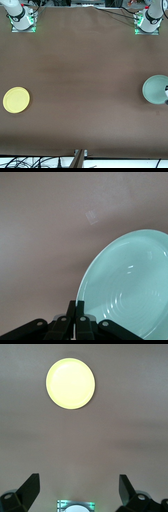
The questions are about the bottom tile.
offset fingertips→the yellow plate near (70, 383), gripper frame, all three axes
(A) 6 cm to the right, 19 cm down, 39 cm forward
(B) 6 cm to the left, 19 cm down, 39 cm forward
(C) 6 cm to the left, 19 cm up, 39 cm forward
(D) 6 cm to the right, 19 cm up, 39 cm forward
C
